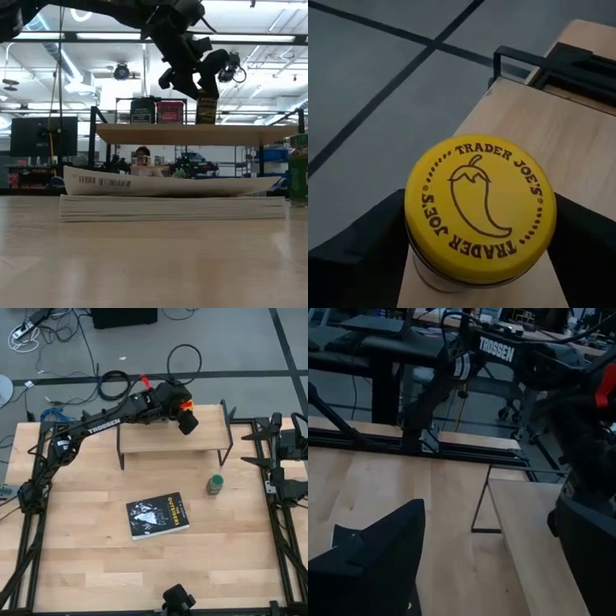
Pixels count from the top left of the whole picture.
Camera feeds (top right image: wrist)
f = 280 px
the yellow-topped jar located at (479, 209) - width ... 4.4 cm
